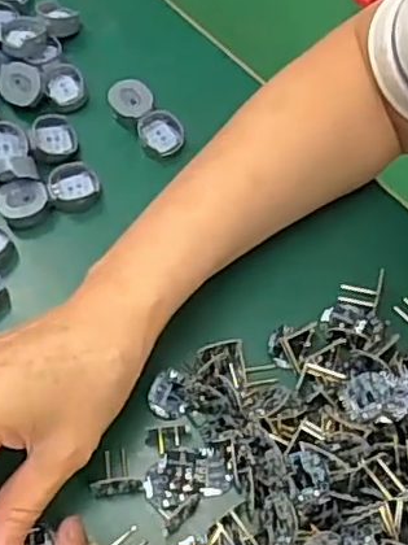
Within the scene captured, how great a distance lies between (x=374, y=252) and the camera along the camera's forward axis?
0.423m

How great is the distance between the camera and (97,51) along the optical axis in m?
0.504

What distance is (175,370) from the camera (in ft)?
1.256

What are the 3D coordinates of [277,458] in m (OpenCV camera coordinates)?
(0.034, 0.086, 0.336)

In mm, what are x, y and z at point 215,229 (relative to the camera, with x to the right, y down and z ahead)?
(6, -21, 359)

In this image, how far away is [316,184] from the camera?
1.327ft

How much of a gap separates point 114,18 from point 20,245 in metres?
0.182

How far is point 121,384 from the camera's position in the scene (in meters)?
0.331

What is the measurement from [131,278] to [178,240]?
29mm

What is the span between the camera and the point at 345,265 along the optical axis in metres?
0.421

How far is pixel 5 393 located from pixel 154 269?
0.289ft

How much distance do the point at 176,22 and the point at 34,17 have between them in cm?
9.3

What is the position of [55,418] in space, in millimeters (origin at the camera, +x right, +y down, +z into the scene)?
(-62, 61, 313)

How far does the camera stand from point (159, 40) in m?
0.502

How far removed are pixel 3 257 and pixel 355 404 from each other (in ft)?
0.690

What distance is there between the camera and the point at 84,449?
327 mm

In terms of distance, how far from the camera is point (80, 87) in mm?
470
